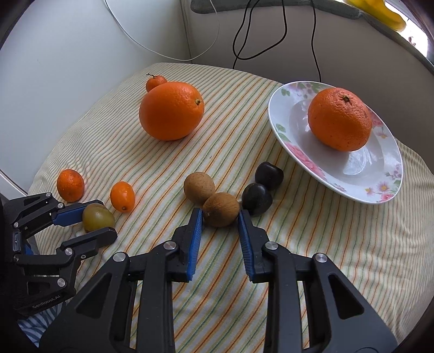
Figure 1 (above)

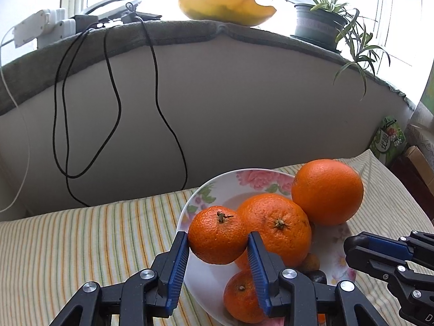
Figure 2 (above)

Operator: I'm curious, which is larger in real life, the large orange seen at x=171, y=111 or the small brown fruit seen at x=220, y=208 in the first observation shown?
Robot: the large orange
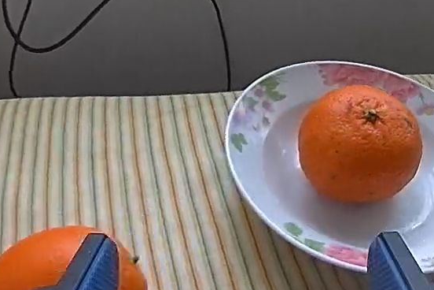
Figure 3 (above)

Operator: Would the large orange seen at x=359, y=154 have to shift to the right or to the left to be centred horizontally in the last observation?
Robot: left
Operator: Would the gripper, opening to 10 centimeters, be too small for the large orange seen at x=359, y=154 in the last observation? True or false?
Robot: false
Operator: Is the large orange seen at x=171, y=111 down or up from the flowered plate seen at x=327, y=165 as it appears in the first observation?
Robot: up
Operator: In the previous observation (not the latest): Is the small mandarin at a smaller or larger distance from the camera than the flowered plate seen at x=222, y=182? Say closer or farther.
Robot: closer
